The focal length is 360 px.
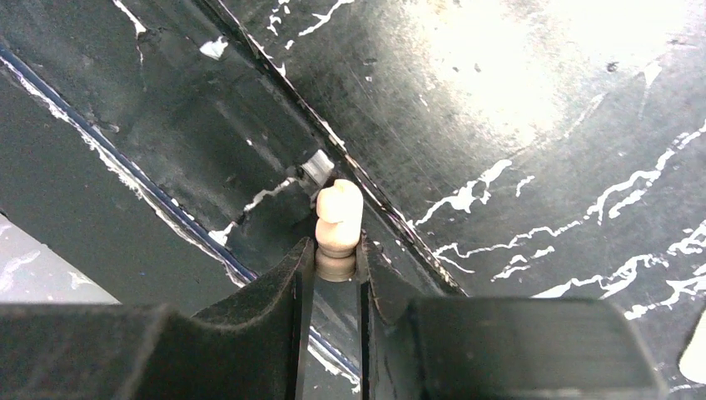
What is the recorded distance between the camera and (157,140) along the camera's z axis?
0.438ft

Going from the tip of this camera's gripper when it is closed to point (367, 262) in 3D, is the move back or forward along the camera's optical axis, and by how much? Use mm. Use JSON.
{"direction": "back", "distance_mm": 38}

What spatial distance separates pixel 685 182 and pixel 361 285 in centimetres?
13.1

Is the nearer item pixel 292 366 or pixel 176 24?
pixel 292 366

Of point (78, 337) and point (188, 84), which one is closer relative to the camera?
point (78, 337)

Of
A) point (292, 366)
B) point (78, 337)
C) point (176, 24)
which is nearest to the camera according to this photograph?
point (78, 337)

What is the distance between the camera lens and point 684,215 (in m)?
0.14

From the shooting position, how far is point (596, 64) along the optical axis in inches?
4.65

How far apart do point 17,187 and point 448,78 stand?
0.17m

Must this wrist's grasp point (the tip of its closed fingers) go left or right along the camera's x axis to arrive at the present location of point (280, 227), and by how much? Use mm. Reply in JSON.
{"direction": "left", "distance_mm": 22}

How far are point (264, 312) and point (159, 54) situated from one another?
100 mm

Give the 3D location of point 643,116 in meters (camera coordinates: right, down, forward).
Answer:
(0.101, -0.031, 0.125)

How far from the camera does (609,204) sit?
0.14 metres

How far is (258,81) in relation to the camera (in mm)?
125

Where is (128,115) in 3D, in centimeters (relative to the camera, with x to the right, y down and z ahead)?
(-8.2, -3.2, 13.0)

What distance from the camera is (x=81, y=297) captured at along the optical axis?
6.33 inches

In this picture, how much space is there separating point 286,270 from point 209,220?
0.06m

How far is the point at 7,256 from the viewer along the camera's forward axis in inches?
6.00

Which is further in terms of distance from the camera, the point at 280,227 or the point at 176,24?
the point at 280,227

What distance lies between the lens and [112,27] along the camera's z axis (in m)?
0.12

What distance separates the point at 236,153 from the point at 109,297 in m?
0.09

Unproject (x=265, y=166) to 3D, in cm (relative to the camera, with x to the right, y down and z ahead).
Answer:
(-3.3, -1.4, 13.7)

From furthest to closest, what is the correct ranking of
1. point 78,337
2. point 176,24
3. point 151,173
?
point 151,173, point 176,24, point 78,337

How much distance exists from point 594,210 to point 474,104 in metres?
0.07

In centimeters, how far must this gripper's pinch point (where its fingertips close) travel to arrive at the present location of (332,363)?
6.5

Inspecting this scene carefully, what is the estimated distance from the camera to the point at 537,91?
0.12 m

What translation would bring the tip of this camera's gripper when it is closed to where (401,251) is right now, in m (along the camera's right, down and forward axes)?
(0.028, 0.002, 0.002)
